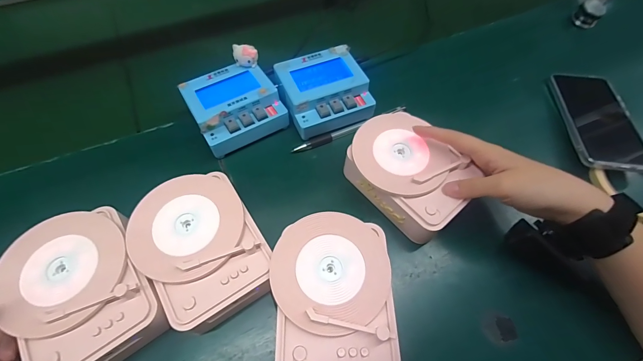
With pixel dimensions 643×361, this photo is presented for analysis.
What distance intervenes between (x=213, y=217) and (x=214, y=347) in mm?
116

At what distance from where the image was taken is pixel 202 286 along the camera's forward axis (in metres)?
0.26

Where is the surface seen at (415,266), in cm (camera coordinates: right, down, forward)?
(9.6, 8.8, 31.2)

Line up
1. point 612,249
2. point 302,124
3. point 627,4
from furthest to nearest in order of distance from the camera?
1. point 627,4
2. point 302,124
3. point 612,249

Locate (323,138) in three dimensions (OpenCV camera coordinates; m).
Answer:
(0.003, -0.052, 0.381)

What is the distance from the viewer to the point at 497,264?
311mm

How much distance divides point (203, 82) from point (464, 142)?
30.8 cm

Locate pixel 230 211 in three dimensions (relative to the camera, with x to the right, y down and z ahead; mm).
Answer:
(-86, 29, 287)

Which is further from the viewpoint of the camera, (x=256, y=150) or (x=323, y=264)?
(x=256, y=150)

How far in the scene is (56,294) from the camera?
0.25 meters

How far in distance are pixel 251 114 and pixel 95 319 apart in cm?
24.4

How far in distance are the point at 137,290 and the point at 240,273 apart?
84 mm

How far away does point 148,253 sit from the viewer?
267 millimetres

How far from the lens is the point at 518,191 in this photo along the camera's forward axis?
261mm

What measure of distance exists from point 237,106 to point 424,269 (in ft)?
0.90

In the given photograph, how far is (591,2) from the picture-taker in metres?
0.49

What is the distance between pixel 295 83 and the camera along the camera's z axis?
373 mm

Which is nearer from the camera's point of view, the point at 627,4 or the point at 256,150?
the point at 256,150

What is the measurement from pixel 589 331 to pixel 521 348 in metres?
0.06

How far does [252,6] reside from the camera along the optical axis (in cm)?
65.6

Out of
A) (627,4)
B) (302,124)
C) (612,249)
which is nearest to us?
(612,249)

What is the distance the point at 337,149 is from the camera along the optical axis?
38.0cm

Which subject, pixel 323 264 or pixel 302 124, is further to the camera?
pixel 302 124
